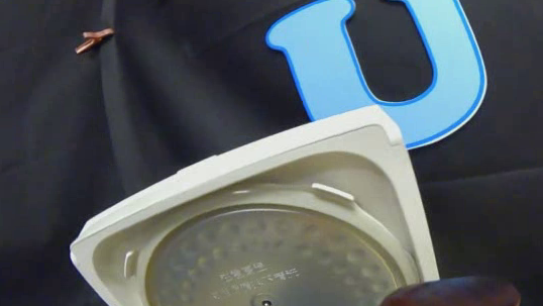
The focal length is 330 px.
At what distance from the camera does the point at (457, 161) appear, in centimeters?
approx. 40 cm
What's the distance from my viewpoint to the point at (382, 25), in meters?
approx. 0.42 m
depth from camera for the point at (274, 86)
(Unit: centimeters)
approx. 52 cm
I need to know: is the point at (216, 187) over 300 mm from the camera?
nope
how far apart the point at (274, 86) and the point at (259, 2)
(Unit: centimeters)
approx. 18 cm
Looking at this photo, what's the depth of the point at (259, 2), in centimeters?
approx. 52 cm
